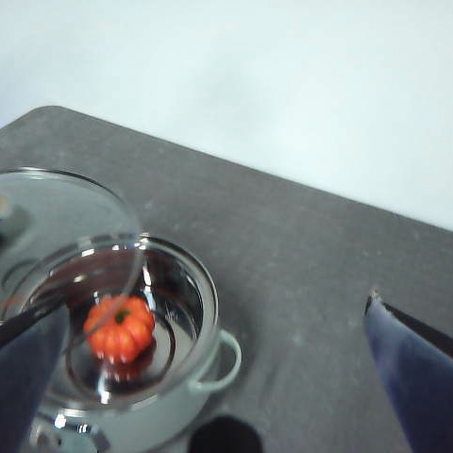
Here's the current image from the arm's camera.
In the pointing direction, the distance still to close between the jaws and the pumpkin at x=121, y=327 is three hundred one millimetres.
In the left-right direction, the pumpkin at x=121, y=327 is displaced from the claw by one hundred eleven millimetres left.
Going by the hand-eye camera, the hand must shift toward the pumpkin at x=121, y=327 down.
